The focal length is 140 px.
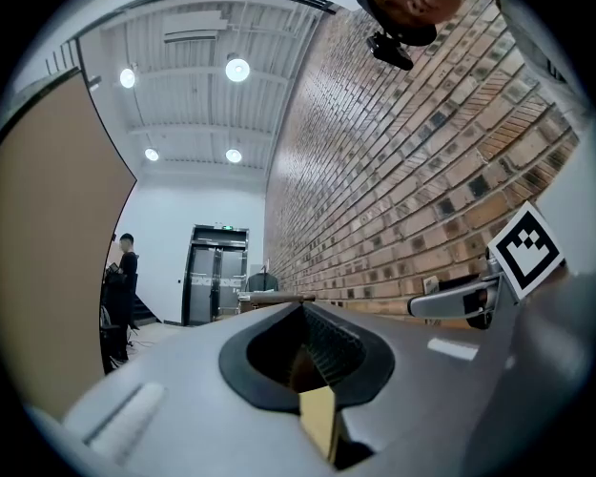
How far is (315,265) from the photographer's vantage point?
3.367 ft

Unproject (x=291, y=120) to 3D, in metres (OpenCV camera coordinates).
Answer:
(-0.132, -2.276, 2.300)

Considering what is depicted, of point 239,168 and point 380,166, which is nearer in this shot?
point 380,166

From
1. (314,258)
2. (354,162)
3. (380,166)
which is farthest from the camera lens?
(314,258)

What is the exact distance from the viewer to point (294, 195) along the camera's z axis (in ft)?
5.489

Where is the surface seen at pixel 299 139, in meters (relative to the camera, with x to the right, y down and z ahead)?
(0.023, -1.267, 1.621)

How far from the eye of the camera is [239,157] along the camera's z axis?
4151mm

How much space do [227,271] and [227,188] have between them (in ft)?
9.961

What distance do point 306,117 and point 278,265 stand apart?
2.079 m

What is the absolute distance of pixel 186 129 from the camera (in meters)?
3.062

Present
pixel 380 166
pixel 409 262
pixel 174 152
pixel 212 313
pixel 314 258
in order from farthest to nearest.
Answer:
pixel 174 152 > pixel 212 313 > pixel 314 258 > pixel 380 166 > pixel 409 262

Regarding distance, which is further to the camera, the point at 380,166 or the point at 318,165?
the point at 318,165

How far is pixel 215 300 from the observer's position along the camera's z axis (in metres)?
3.716

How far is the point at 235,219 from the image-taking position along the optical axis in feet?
15.302

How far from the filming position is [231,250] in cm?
437.7

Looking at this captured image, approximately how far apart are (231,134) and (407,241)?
557.6cm

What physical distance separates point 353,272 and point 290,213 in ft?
4.199

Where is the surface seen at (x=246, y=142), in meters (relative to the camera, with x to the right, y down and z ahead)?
(-1.811, -3.358, 4.312)

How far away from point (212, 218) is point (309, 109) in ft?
14.275

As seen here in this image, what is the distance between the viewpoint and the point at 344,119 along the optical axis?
71.8cm

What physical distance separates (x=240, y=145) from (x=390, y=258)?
5720 mm

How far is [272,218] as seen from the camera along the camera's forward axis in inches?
126.76
